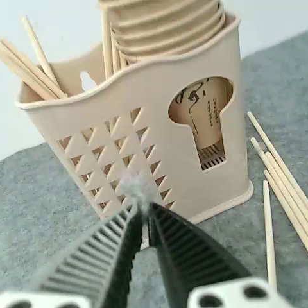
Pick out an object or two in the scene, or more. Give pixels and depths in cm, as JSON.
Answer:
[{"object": "beige perforated basket", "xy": [140, 128], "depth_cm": 19.1}]

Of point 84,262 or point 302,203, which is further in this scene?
point 302,203

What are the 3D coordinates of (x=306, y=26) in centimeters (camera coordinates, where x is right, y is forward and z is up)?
(26.9, 49.9, 22.5)

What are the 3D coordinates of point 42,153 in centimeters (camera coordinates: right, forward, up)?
(-16.5, 43.9, 0.0)

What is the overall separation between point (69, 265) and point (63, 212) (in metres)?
0.25

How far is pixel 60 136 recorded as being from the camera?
0.18 meters

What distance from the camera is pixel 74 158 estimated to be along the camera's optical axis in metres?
0.20

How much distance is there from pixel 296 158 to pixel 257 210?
75mm

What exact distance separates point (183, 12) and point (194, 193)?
0.459 ft

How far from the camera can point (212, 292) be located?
7.1 cm

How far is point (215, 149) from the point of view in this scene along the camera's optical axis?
0.23m

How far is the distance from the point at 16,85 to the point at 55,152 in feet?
0.94

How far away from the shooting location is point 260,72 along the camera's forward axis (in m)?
0.43

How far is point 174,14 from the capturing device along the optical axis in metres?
0.16

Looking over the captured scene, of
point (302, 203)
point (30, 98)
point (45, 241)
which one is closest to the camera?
point (30, 98)

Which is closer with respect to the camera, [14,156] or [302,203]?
[302,203]

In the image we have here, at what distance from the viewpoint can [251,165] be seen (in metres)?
0.29

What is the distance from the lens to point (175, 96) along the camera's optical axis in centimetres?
18.4
